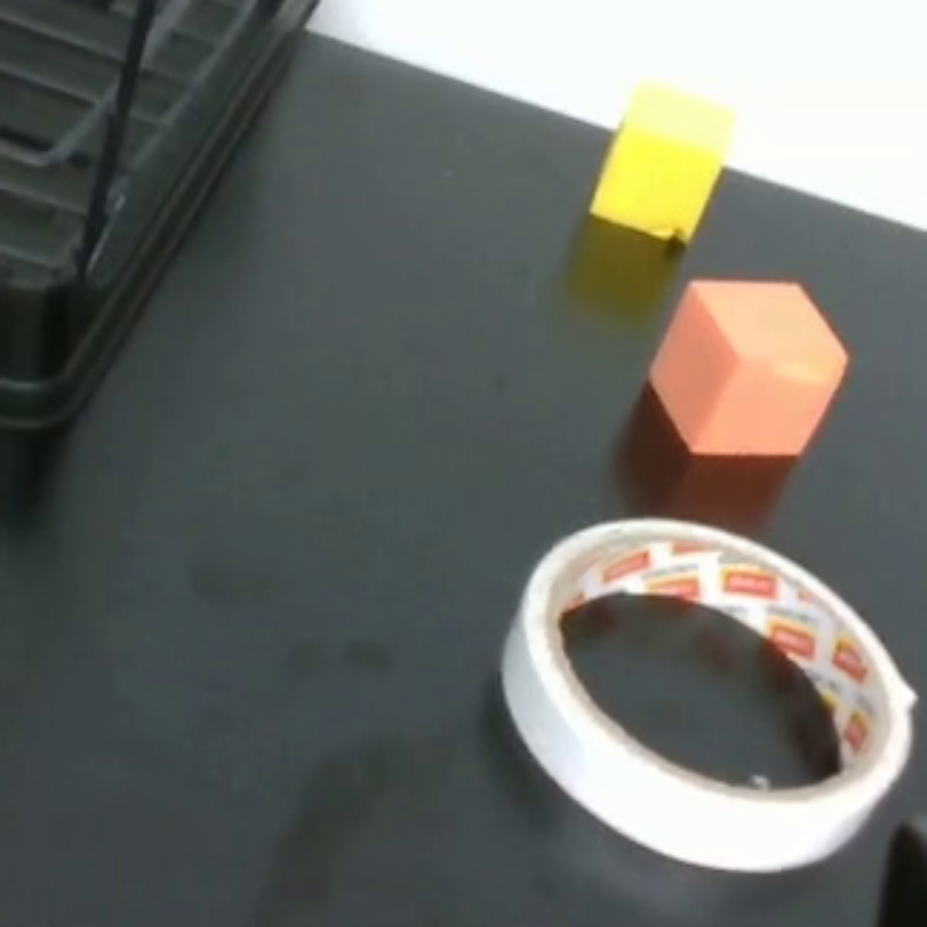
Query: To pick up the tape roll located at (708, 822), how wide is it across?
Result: about 9 cm
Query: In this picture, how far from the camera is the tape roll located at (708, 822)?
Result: about 38 cm
